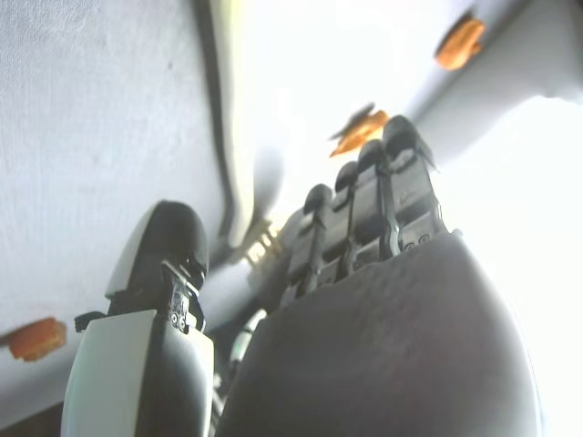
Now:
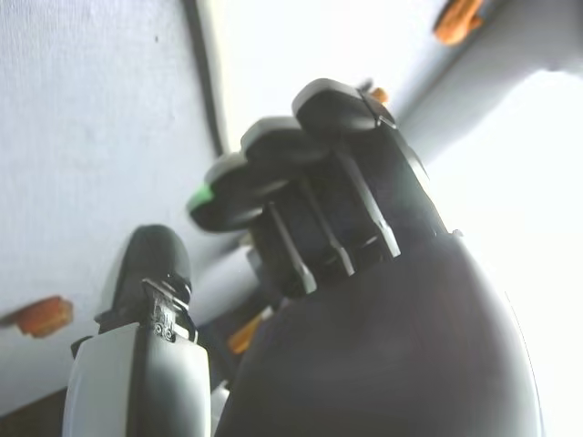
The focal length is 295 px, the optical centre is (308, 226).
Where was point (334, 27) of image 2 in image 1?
[343, 54]
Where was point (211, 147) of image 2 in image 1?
[216, 169]
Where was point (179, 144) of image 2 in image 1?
[185, 166]
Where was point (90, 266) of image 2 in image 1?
[86, 287]
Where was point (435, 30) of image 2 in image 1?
[437, 56]
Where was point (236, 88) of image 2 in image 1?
[246, 113]
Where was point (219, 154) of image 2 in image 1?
[223, 175]
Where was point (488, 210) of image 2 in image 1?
[485, 228]
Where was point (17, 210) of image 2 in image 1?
[16, 235]
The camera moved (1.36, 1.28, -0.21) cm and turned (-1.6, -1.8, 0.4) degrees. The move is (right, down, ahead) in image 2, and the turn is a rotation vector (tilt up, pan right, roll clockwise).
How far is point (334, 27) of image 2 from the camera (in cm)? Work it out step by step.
In image 1: (343, 54)
Lens distortion: small
With the camera's turn undone = (343, 54) rotated by (1.6, 1.8, -0.4) degrees = (352, 42)
Disparity in x = 352 − 334 = 18 px
Pixels from centre = 352 − 308 = 44 px
Depth = (focal length × move right − pixels from centre × move ahead) / disparity = (295 × 1.36 − 44 × (-0.21)) / 18 = (401.2 − (-9.24)) / 18 = 410.44 / 18 = 22.8 cm
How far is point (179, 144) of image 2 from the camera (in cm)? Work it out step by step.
In image 1: (185, 166)
Lens distortion: small
With the camera's turn undone = (185, 166) rotated by (1.6, 1.8, -0.4) degrees = (195, 159)
Disparity in x = 195 − 179 = 16 px
Pixels from centre = 195 − 308 = -113 px
Depth = (focal length × move right − pixels from centre × move ahead) / disparity = (295 × 1.36 − (-113) × (-0.21)) / 16 = (401.2 − 23.73) / 16 = 377.47 / 16 = 23.6 cm
